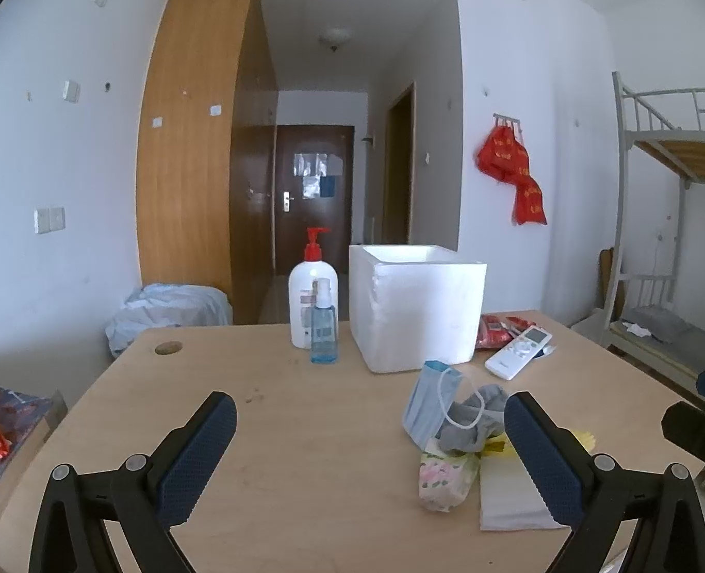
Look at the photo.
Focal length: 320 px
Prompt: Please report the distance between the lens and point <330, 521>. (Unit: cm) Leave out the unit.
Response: 20.7

